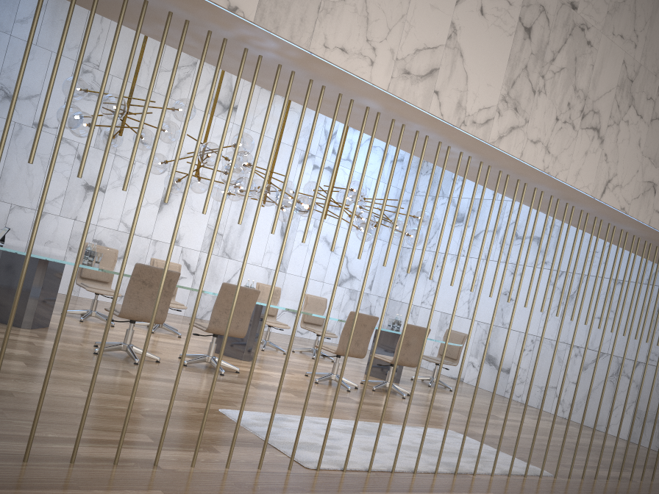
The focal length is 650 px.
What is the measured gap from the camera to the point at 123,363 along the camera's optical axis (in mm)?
6345

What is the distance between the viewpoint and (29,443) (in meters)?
3.25

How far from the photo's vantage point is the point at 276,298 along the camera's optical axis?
987 cm

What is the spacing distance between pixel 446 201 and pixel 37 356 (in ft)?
34.3

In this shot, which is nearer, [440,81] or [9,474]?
[9,474]

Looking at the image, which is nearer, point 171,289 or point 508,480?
point 508,480

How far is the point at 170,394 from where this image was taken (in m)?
5.54

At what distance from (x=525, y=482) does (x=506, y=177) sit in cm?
264

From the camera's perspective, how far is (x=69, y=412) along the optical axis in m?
4.29

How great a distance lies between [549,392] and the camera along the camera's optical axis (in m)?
11.6

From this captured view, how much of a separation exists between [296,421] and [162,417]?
130 centimetres

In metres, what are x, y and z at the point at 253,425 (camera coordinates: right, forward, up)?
(-0.61, 5.17, -1.42)

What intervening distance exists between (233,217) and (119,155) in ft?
8.11

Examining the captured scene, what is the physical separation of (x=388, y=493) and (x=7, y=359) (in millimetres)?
3294

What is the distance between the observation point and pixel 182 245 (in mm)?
11945

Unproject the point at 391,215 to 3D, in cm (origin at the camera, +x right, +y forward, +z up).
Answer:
(142, 1496, 71)

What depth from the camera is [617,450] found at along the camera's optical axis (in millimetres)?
8960

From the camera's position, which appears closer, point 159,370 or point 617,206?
point 617,206

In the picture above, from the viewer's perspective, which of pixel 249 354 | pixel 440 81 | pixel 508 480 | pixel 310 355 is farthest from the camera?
pixel 310 355

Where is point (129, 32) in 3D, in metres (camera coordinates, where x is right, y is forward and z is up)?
(-3.37, 10.98, 3.61)

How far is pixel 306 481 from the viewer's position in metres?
4.11

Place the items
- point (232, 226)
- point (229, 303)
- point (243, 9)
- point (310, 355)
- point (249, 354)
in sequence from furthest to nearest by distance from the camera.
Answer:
point (232, 226), point (310, 355), point (249, 354), point (229, 303), point (243, 9)

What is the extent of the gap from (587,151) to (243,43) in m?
3.08
